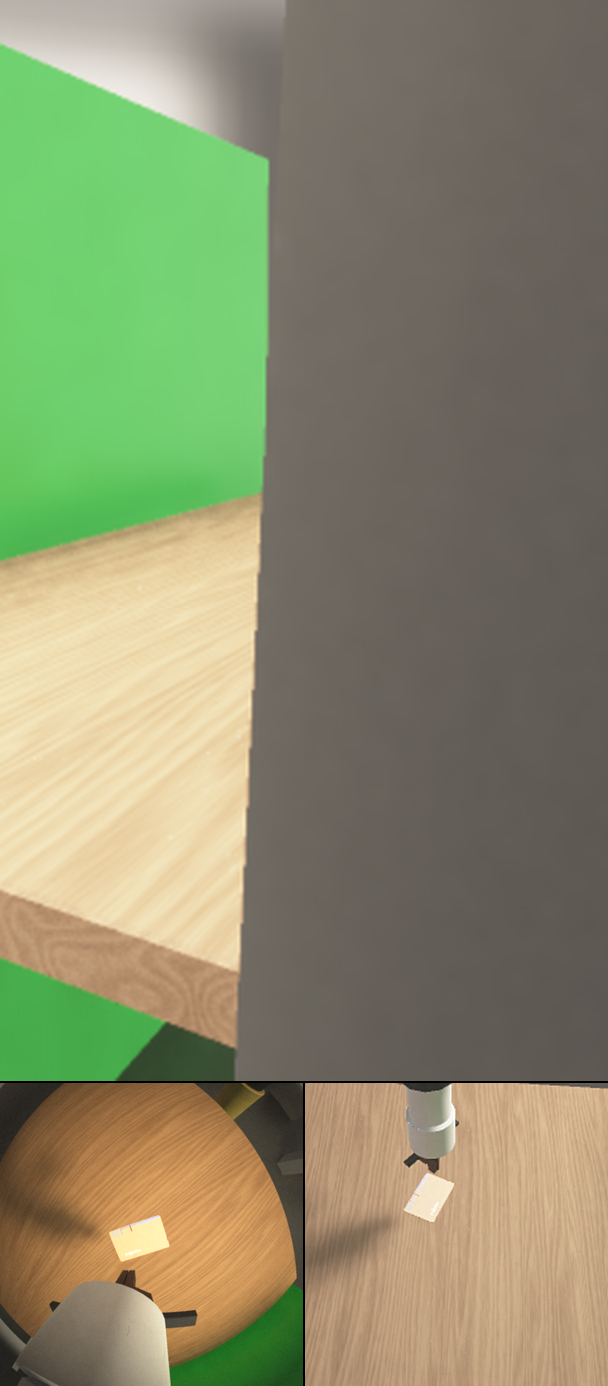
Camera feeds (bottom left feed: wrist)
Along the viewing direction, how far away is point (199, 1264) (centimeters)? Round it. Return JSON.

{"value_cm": 23}

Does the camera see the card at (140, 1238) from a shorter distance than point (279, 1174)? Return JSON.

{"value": true}

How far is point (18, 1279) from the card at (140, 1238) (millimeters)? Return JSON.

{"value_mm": 381}

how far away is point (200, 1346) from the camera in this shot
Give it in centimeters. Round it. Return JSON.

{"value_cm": 30}

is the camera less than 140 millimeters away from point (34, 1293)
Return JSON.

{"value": false}

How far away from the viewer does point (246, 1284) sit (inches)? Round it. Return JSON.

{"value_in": 10}

